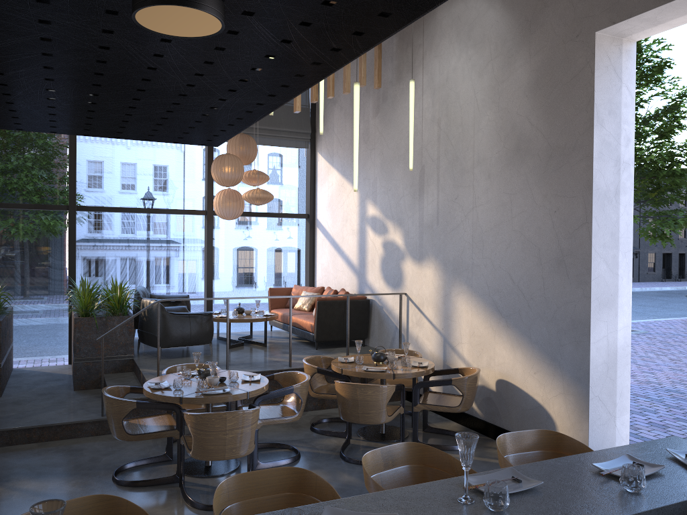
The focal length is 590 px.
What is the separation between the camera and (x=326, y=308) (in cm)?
829

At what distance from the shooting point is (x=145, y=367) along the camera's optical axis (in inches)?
276

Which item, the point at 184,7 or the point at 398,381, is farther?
the point at 398,381

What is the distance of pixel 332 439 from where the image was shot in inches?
241

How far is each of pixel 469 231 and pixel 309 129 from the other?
4.81m

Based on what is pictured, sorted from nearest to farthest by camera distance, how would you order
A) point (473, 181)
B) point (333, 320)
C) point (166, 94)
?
point (166, 94), point (473, 181), point (333, 320)

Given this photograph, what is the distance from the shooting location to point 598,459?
2473 millimetres

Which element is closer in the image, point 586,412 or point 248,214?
point 586,412

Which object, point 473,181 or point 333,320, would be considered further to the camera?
point 333,320

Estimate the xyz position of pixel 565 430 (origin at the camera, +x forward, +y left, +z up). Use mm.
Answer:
(5318, -1982, -1550)

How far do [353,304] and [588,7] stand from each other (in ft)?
15.8

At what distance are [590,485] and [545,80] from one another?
4289mm

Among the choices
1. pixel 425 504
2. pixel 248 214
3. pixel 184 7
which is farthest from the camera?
pixel 248 214

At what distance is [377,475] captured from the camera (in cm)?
270

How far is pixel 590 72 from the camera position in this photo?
507cm

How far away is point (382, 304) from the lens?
8.37 m

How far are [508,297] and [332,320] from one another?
3.02m

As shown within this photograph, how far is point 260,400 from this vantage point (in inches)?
207

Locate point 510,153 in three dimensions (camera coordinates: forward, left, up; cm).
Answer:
(598, -168, 104)

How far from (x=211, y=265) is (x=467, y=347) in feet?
16.0

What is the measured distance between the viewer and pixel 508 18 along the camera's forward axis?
19.7 ft

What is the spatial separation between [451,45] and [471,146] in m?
1.29

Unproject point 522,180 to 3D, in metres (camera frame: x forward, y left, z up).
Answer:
(5.82, -1.75, 0.76)
